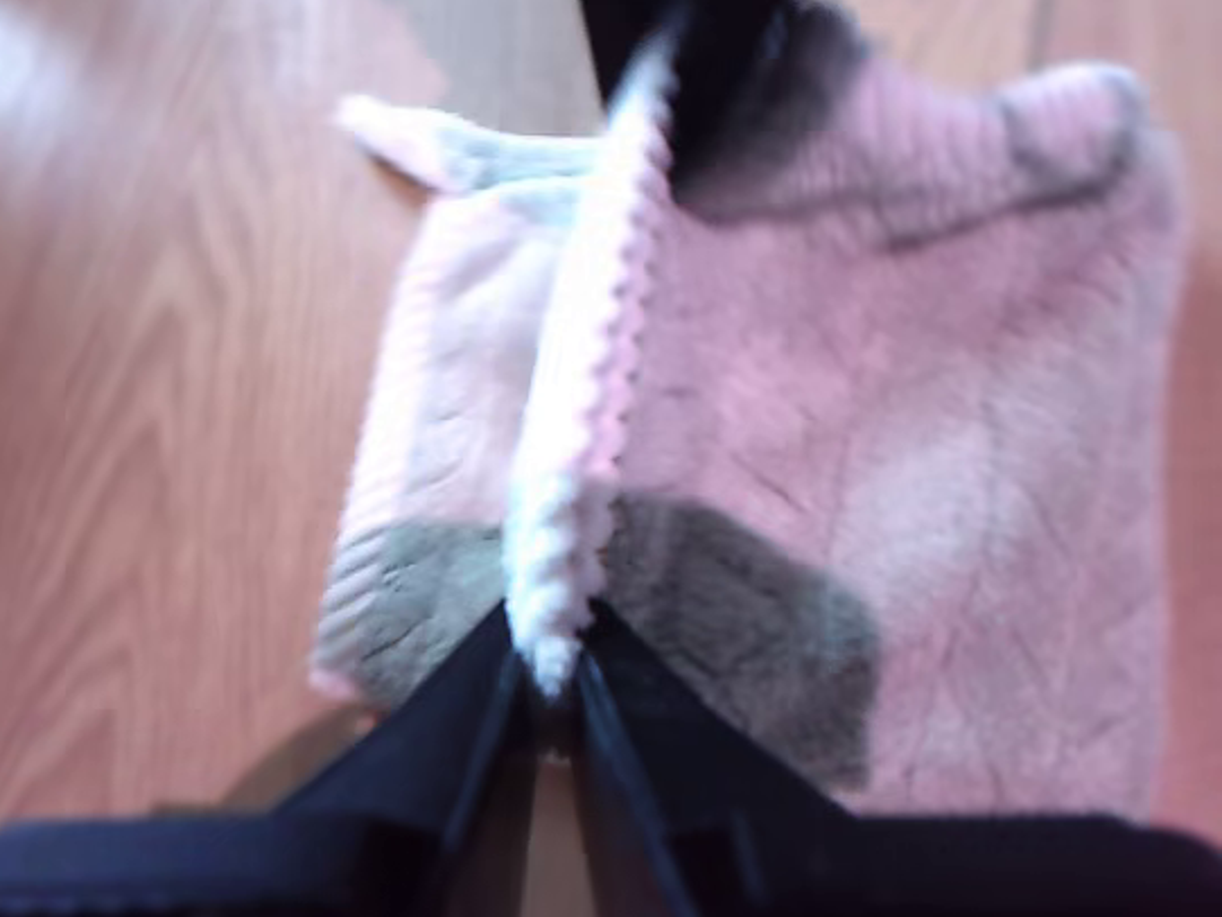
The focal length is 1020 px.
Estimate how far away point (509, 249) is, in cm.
23.7
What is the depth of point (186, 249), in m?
0.283
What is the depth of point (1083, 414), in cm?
18.5
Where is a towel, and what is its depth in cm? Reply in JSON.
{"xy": [909, 339], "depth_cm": 19.3}
